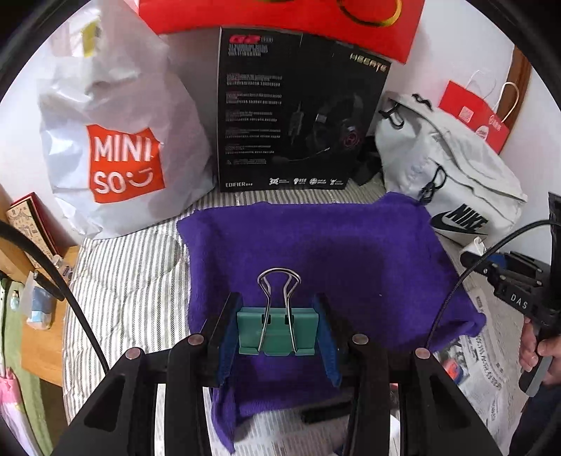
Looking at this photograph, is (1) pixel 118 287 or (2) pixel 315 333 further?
(1) pixel 118 287

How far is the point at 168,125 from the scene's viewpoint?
0.466 feet

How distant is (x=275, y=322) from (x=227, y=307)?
2.5 centimetres

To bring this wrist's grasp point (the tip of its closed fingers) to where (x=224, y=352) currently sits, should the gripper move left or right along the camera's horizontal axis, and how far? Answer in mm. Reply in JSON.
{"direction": "left", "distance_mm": 20}

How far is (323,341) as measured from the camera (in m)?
0.086

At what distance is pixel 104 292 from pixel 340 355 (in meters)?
0.264

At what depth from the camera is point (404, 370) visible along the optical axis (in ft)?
0.192

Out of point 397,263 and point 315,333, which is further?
point 397,263

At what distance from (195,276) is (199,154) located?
0.145 metres

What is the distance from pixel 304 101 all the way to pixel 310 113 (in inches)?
0.75

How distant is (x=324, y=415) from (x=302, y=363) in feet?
0.183

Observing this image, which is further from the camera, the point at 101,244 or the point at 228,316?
the point at 101,244

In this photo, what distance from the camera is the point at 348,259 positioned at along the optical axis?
0.848ft

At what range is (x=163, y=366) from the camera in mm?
63

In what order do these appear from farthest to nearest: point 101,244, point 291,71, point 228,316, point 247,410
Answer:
point 101,244 → point 291,71 → point 247,410 → point 228,316

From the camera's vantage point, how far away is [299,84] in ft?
0.639

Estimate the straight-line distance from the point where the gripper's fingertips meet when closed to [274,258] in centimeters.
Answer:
11.7

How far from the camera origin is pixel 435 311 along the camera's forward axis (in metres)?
0.223

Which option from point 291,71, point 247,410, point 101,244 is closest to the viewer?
point 247,410

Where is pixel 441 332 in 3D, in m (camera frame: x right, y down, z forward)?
(0.217, 0.117, 0.204)

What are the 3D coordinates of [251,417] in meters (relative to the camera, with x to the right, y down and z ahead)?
(-0.023, 0.156, 0.146)

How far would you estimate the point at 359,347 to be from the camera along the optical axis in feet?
0.225

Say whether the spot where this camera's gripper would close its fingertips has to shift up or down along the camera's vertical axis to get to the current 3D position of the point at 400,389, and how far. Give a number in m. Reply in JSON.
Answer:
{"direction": "down", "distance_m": 0.021}

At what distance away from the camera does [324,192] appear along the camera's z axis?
34.2 cm

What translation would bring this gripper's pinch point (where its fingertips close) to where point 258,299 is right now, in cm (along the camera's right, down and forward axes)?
(-1.8, 2.2, 8.4)

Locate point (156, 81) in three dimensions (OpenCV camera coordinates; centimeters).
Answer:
(-9.2, -12.4, 11.0)

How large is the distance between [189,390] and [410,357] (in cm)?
7.8
